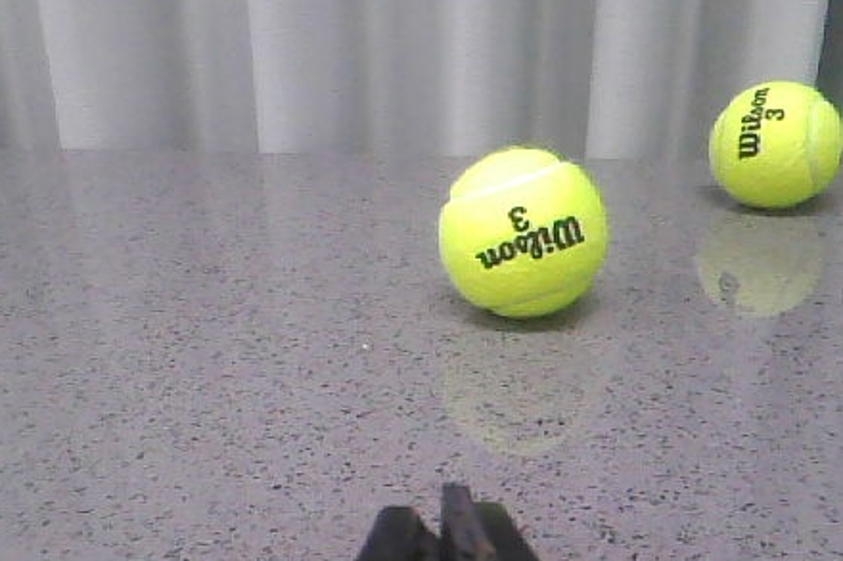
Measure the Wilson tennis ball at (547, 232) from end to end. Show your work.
True span: about 6.6 cm
Edges: (439, 232), (608, 232)
Span in the image = 608 - 439 = 169 px
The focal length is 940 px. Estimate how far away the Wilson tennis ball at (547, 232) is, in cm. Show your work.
Distance = focal length * true span / span in the image = 940 * 6.6 / 169 = 36.7 cm
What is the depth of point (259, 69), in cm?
62.9
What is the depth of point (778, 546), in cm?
24.8
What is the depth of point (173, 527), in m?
0.259
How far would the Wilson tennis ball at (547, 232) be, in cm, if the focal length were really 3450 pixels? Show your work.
Distance = focal length * true span / span in the image = 3450 * 6.6 / 169 = 134.7 cm
